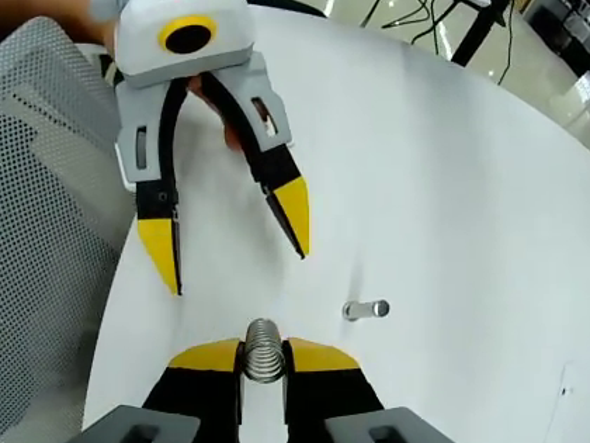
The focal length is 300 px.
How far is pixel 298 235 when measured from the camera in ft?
0.579

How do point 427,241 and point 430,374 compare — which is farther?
point 427,241

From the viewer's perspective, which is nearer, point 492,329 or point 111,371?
point 111,371

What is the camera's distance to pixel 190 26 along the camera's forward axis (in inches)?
3.88

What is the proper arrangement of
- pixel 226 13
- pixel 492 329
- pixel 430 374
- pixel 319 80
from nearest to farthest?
1. pixel 226 13
2. pixel 430 374
3. pixel 492 329
4. pixel 319 80

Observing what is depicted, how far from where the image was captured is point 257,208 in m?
0.251

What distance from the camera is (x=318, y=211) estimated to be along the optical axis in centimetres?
25.9

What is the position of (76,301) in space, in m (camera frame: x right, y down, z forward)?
(-0.188, 0.073, 0.202)

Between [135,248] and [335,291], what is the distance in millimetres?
171

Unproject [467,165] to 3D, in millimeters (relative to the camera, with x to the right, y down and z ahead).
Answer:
(210, -65, 312)

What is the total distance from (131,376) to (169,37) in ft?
0.766

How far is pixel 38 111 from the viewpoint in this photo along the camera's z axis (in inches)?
5.45

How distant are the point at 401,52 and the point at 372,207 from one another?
266 mm

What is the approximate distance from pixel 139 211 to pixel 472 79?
1.647 feet

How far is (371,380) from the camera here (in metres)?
0.216

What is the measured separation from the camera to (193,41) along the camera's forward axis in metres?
0.110

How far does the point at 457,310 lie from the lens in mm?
249

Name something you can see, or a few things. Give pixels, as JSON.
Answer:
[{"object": "mesh chair", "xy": [4, 245]}]
